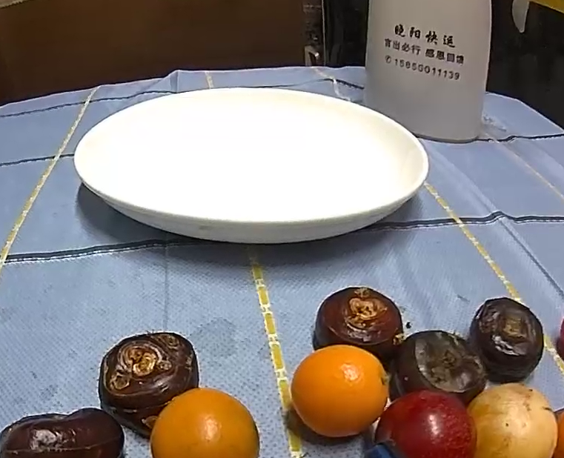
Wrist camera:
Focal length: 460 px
**Which is farther from the spot the photo was taken from, the point at (x=54, y=204) or the point at (x=433, y=25)?**
The point at (x=433, y=25)

**Find the depth of the point at (x=529, y=331).**
19.8 centimetres

**I'm trying to tell which is farther from the camera, the point at (x=322, y=290) or the point at (x=445, y=176).**
The point at (x=445, y=176)

**How far off is the point at (x=54, y=204) from the point at (x=529, y=331)?**
31.8 centimetres

